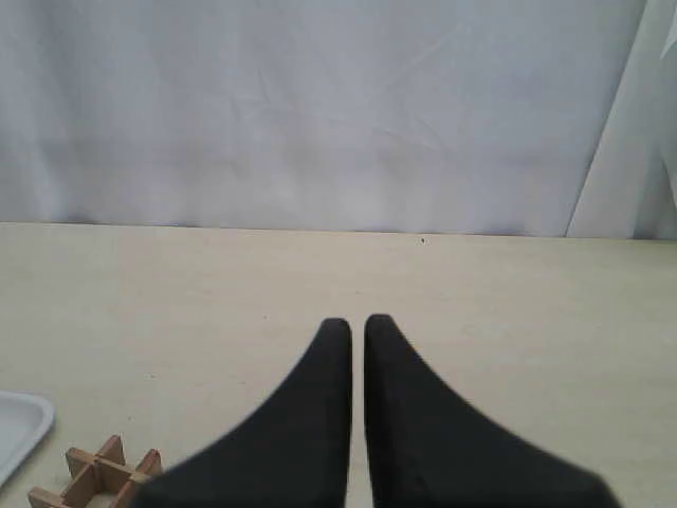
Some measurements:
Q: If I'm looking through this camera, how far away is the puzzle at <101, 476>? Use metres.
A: In this image, the depth of the puzzle at <101, 476> is roughly 0.333 metres.
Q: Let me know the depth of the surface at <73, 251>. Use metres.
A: The surface at <73, 251> sits 0.640 metres from the camera.
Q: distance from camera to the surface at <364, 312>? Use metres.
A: From where the picture was taken, the surface at <364, 312> is about 0.540 metres away.
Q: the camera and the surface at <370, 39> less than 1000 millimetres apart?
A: Yes.
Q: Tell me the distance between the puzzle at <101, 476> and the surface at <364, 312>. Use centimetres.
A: The real-world distance between the puzzle at <101, 476> and the surface at <364, 312> is approximately 28.1 centimetres.
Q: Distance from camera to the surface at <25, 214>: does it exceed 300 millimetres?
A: Yes.
